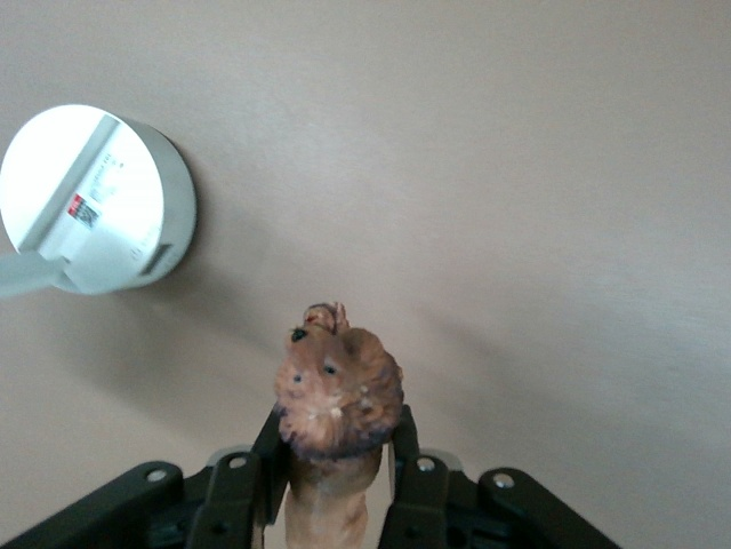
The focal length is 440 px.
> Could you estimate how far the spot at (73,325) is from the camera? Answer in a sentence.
It's roughly 32.8 cm from the lens.
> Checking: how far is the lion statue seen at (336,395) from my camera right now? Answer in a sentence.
I'd say 11.1 cm.
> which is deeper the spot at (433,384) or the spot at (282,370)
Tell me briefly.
Probably the spot at (433,384).
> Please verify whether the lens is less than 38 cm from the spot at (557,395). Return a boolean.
True
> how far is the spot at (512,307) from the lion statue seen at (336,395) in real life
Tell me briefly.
About 19.3 cm apart.
